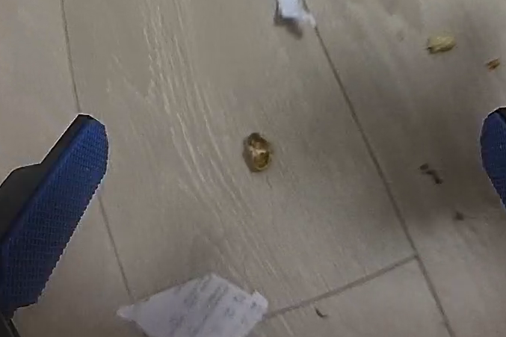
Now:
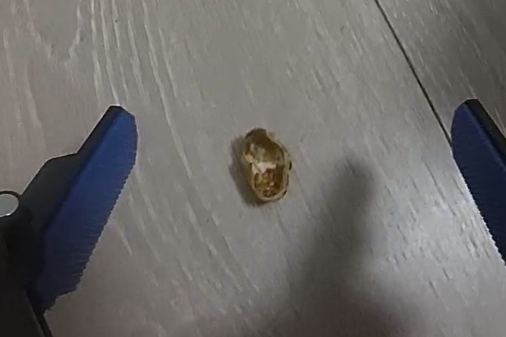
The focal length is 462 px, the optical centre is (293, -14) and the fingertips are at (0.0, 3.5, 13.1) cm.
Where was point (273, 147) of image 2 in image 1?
[264, 142]
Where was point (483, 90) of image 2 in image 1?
[391, 111]
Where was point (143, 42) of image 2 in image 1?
[191, 85]
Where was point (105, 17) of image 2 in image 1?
[167, 71]
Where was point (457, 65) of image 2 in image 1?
[375, 94]
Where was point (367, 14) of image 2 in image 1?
[320, 63]
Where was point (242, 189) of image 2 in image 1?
[248, 164]
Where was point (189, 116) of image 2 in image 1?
[218, 126]
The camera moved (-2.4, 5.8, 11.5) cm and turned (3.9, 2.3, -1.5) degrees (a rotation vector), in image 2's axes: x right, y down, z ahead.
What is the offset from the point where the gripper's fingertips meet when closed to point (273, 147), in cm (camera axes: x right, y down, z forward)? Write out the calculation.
In image 1: (264, 142)
Lens distortion: too large to triangulate
Depth ≈ 13.4 cm
Right of the camera ≈ -0.6 cm
Down from the camera ≈ 4.9 cm
From the fingertips = (right, down, depth) - fingertips = (-0.6, 4.9, 13.4) - (0.0, 3.5, 13.1) = (-0.6, 1.4, 0.3) cm
Between the fingers? maybe
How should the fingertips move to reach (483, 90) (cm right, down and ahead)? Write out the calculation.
In image 1: (391, 111)
Lens distortion: too large to triangulate
Depth ≈ 15.8 cm
Right of the camera ≈ 7.1 cm
Down from the camera ≈ 3.8 cm
From the fingertips = (right, down, depth) - fingertips = (7.1, 3.8, 15.8) - (0.0, 3.5, 13.1) = (7.1, 0.3, 2.7) cm
Between the fingers? no
